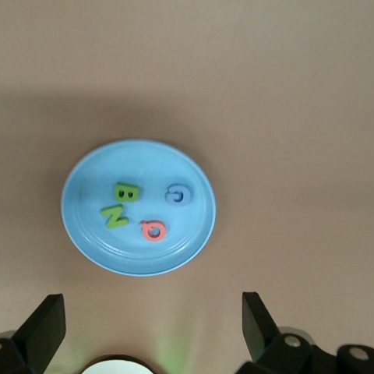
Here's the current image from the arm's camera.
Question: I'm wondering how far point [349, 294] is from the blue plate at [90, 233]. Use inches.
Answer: 16.4 inches

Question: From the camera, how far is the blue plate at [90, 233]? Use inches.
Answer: 16.2 inches

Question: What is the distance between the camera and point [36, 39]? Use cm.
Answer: 32.0 centimetres

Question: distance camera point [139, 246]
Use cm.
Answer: 42.6 centimetres

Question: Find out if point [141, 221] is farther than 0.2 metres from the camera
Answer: Yes

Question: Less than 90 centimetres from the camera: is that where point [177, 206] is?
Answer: Yes

